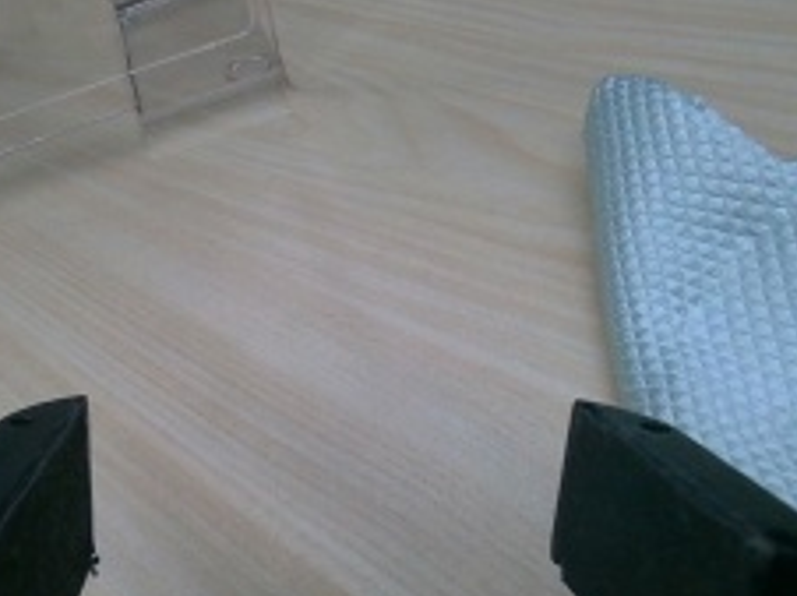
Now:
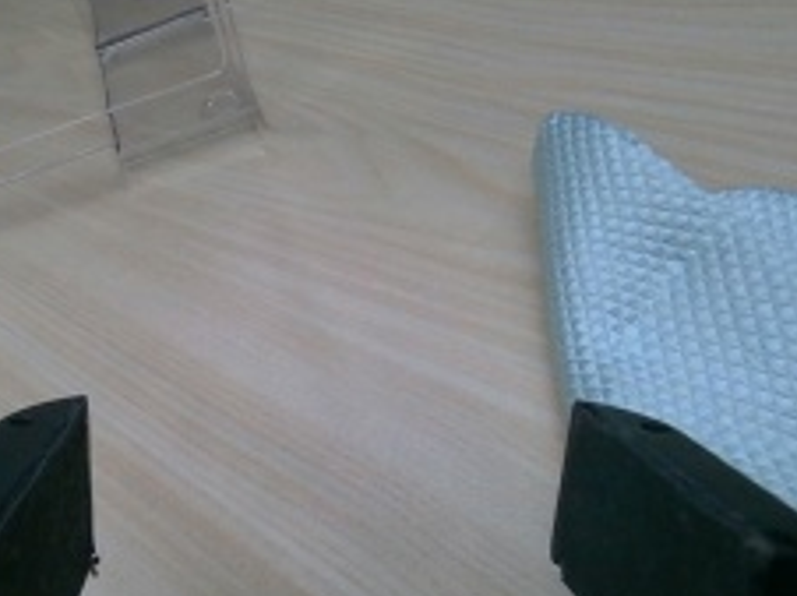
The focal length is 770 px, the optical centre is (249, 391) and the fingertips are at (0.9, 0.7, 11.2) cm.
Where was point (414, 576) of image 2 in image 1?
[460, 574]
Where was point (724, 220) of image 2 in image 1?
out of view
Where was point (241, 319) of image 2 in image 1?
[270, 296]
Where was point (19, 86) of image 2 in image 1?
[35, 48]
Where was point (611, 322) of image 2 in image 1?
[674, 303]
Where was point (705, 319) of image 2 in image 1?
[779, 300]
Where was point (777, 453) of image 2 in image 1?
out of view
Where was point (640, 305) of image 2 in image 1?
[705, 284]
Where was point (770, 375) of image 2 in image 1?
out of view
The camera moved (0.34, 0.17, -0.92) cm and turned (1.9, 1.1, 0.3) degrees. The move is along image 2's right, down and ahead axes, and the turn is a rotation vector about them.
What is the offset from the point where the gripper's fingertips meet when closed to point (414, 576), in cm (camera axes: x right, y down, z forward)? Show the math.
Same point in image 1: (460, 574)
Lens distortion: small
With the camera's turn undone = (460, 574) rotated by (-1.9, -1.1, -0.3) degrees = (447, 599)
Disparity in x = 447 − 414 = 33 px
Pixels from centre = 447 − 249 = 198 px
Depth = (focal length × move right − pixels from centre × move ahead) / disparity = (770 × 0.34 − 198 × (-0.92)) / 33 = (261.8 − (-182.16)) / 33 = 443.96 / 33 = 13.5 cm
Right of the camera = (x − centre x) × depth / focal length = (414 − 249) × 13.5 / 770 = 2.9 cm
Down from the camera = (y − centre y) × depth / focal length = (576 − 391) × 13.5 / 770 = 3.2 cm
From the fingertips = (right, down, depth) − fingertips = (2.9, 3.2, 13.5) − (0.9, 0.7, 11.2) = (2.0, 2.5, 2.3) cm
Between the fingers? no
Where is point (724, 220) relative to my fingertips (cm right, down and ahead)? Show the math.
Same point in image 1: out of view, so can't triangulate
Depth by eye ≈ 14.4 cm
Right of the camera = (x − centre x) × depth / focal length = (724 − 249) × 14.4 / 770 = 8.9 cm
Down from the camera = (y − centre y) × depth / focal length = (220 − 391) × 14.4 / 770 = -3.2 cm
From the fingertips = (right, down, depth) − fingertips = (8.9, -3.2, 14.4) − (0.9, 0.7, 11.2) = (8.0, -3.9, 3.2) cm
Between the fingers? no
